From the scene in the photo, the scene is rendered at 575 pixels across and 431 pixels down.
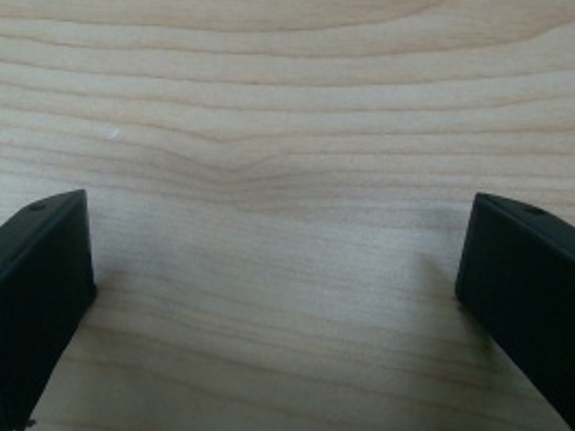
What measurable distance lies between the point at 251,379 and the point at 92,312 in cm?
4.0

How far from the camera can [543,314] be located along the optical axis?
8.2cm

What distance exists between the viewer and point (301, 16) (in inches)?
5.86

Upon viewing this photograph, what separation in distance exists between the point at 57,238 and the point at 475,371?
3.74 inches

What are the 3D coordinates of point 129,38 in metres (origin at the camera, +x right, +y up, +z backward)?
(-0.048, 0.054, -0.137)

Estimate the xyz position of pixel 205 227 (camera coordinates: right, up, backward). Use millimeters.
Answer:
(-21, -3, -118)

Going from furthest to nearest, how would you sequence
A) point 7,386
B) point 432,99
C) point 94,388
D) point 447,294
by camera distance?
1. point 432,99
2. point 447,294
3. point 94,388
4. point 7,386

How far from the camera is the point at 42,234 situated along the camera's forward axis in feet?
0.23

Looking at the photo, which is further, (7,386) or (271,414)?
(271,414)

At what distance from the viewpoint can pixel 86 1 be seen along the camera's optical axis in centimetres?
14.1

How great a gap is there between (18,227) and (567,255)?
85 millimetres

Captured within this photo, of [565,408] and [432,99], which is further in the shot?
[432,99]

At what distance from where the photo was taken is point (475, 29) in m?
0.15

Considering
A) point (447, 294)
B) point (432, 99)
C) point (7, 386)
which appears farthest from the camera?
point (432, 99)

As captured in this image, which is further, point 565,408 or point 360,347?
point 360,347

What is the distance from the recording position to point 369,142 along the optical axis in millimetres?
134

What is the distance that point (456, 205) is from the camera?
0.13 m

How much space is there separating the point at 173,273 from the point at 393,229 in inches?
2.22

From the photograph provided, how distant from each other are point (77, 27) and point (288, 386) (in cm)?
11.9

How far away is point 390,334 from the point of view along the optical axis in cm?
11.5

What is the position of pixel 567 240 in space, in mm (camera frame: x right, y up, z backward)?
(43, -4, -79)

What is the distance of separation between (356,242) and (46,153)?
0.08 metres

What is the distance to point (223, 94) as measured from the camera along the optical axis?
0.439 feet
